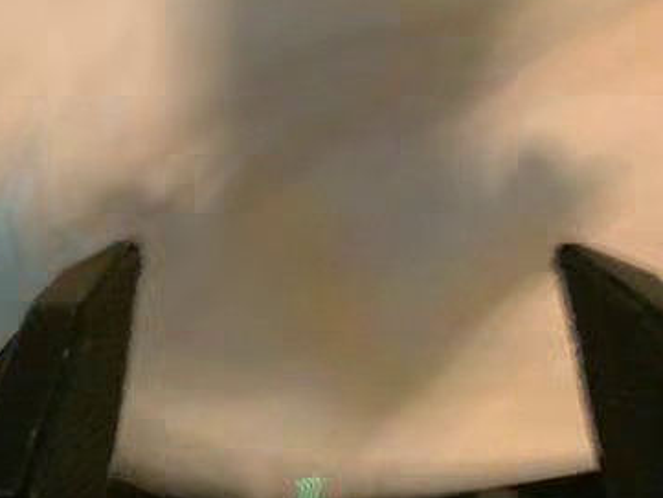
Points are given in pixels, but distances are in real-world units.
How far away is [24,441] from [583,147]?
89 millimetres

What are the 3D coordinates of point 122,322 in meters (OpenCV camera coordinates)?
(-0.028, 0.010, 0.099)

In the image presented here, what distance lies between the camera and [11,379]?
7.5 centimetres

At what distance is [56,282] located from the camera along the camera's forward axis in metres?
0.092

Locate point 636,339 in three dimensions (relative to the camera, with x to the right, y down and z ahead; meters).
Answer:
(0.034, 0.010, 0.088)

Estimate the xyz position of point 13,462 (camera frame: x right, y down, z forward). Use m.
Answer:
(-0.029, 0.019, 0.067)

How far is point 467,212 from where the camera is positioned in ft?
0.395

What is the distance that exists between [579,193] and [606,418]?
0.040 metres

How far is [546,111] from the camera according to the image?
11.9 centimetres

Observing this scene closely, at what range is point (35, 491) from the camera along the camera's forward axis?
0.221 ft

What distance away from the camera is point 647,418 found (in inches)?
3.35

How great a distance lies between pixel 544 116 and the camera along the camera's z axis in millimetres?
116

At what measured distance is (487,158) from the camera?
0.123 meters

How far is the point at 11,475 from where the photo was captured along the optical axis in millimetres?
66
